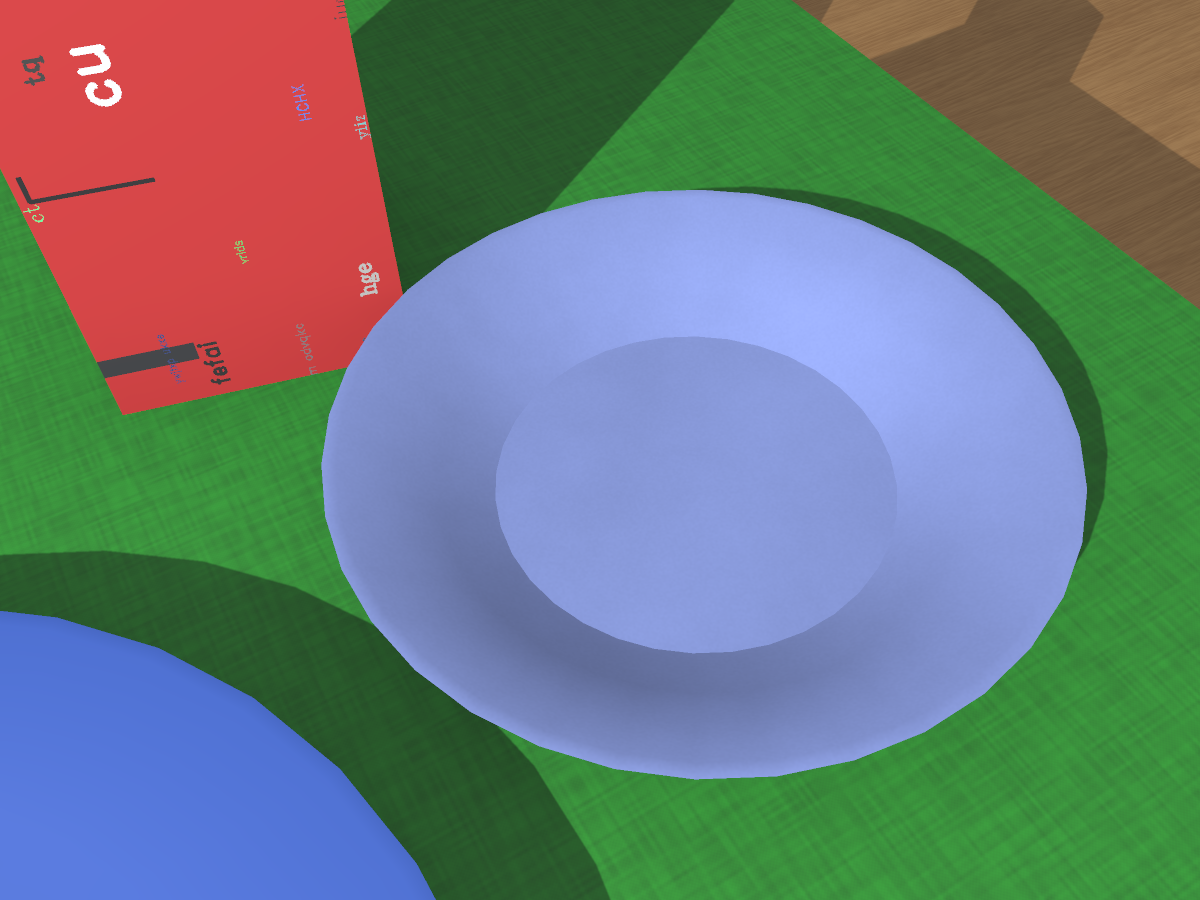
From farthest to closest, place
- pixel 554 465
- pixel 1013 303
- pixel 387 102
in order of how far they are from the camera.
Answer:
1. pixel 387 102
2. pixel 1013 303
3. pixel 554 465

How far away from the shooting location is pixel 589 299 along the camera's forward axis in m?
0.30

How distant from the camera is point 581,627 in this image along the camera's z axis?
0.804ft

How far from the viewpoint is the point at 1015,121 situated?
59.41 inches

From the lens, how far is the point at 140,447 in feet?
0.94

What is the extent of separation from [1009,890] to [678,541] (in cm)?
9.3

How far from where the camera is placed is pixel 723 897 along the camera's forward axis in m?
0.21

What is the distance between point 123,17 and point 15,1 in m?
0.02

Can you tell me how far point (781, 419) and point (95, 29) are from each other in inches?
6.47

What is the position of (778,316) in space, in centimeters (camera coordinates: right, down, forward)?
(4.4, -3.3, 29.7)

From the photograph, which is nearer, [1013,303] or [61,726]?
[61,726]

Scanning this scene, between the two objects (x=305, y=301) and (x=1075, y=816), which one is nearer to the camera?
(x=1075, y=816)

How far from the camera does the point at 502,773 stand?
230 mm

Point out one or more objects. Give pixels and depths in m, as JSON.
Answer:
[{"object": "plate", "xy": [704, 484], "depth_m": 0.269}]

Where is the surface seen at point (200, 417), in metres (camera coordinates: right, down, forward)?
(-0.097, -0.008, 0.291)

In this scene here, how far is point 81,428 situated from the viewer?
0.29 m

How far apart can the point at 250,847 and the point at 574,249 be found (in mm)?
162

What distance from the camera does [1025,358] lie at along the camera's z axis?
268 mm
